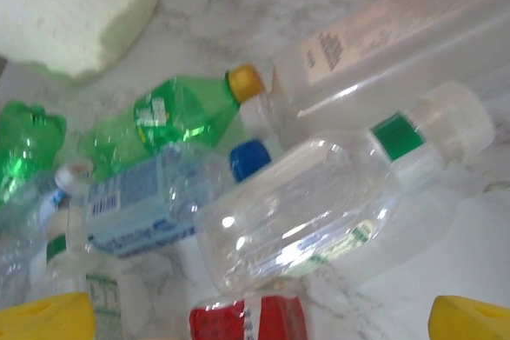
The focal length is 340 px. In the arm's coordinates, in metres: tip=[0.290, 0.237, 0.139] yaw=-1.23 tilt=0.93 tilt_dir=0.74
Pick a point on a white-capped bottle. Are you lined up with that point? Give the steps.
White-capped bottle: pixel (321, 203)
Going straight down, the gripper lands at: (363, 320)
Error right in the image ≈ -0.003 m
Error up in the image ≈ 0.054 m
Image right, in the arm's axes = (cos(yaw), sin(yaw)) = (cos(-1.23), sin(-1.23)) = (0.334, -0.942)
Image up, in the arm's axes = (-sin(yaw), cos(yaw)) = (0.942, 0.334)
Move = error right * image right + error up * image up = -0.003 * (0.334, -0.942) + 0.054 * (0.942, 0.334) = (0.050, 0.021) m
Target = tip + move = (0.290, 0.237) + (0.050, 0.021) = (0.340, 0.258) m
Distance to move = sqrt(0.050^2 + 0.021^2) = 0.054 m
Lined up (within 0.02 m)? 0.054 >= 0.02, so no
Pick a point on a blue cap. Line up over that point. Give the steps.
Blue cap: pixel (248, 156)
Going straight down, the gripper lands at: (363, 320)
Error right in the image ≈ -0.053 m
Error up in the image ≈ 0.097 m
Image right, in the arm's axes = (cos(yaw), sin(yaw)) = (cos(-1.23), sin(-1.23)) = (0.334, -0.942)
Image up, in the arm's axes = (-sin(yaw), cos(yaw)) = (0.942, 0.334)
Move = error right * image right + error up * image up = -0.053 * (0.334, -0.942) + 0.097 * (0.942, 0.334) = (0.074, 0.082) m
Target = tip + move = (0.290, 0.237) + (0.074, 0.082) = (0.364, 0.319) m
Distance to move = sqrt(0.074^2 + 0.082^2) = 0.110 m
Lined up before the move (within 0.02 m)? 0.110 >= 0.02, so no
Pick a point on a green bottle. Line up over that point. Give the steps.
Green bottle: pixel (30, 136)
Going straight down, the gripper lands at: (363, 320)
Error right in the image ≈ -0.298 m
Error up in the image ≈ 0.170 m
Image right, in the arm's axes = (cos(yaw), sin(yaw)) = (cos(-1.23), sin(-1.23)) = (0.334, -0.942)
Image up, in the arm's axes = (-sin(yaw), cos(yaw)) = (0.942, 0.334)
Move = error right * image right + error up * image up = -0.298 * (0.334, -0.942) + 0.170 * (0.942, 0.334) = (0.061, 0.337) m
Target = tip + move = (0.290, 0.237) + (0.061, 0.337) = (0.351, 0.574) m
Distance to move = sqrt(0.061^2 + 0.337^2) = 0.342 m
Lined up before the move (within 0.02 m)? 0.342 >= 0.02, so no
